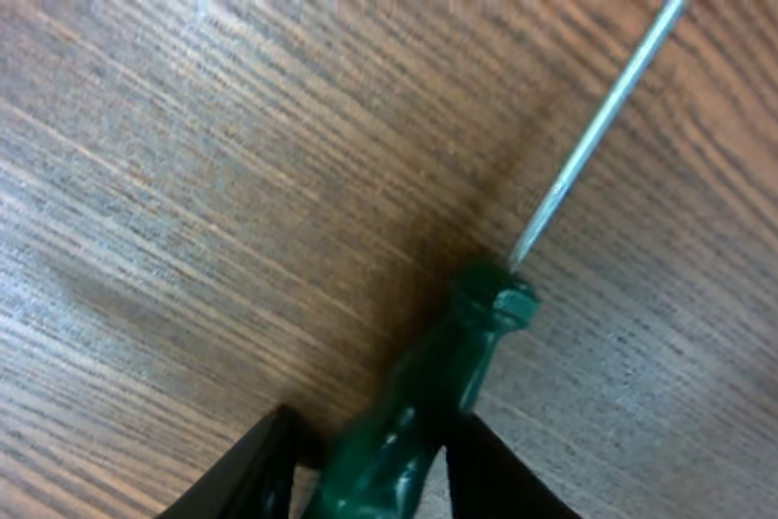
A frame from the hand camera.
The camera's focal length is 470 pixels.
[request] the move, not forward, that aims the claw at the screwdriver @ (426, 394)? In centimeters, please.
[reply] Right: 1.0 centimetres; up: 1.4 centimetres.
